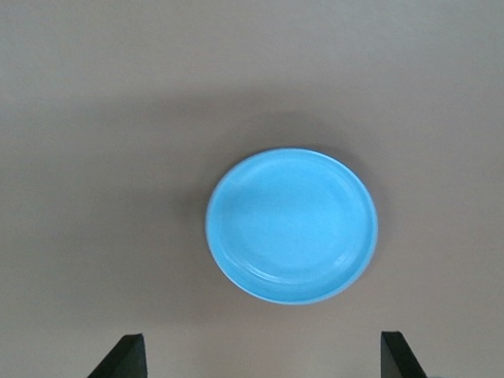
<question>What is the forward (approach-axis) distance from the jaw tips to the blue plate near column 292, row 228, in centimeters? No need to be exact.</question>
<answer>About 32 centimeters.</answer>
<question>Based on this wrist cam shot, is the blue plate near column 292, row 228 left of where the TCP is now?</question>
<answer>No.</answer>
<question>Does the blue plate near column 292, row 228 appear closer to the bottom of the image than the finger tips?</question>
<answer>No.</answer>
